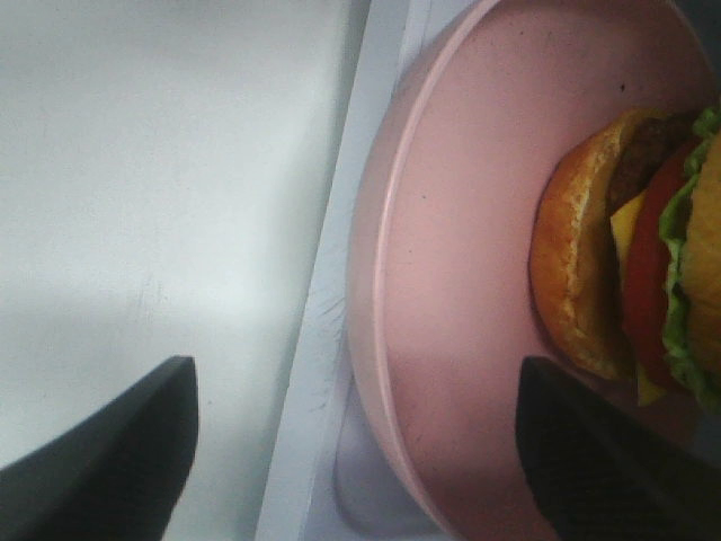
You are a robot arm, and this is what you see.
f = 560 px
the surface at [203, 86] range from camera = 19.8 cm
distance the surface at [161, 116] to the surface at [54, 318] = 7.4 cm
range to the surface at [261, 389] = 22.1 cm
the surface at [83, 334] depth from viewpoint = 18.5 cm
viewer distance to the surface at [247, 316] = 21.5 cm
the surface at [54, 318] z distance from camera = 17.9 cm
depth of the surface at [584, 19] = 21.1 cm
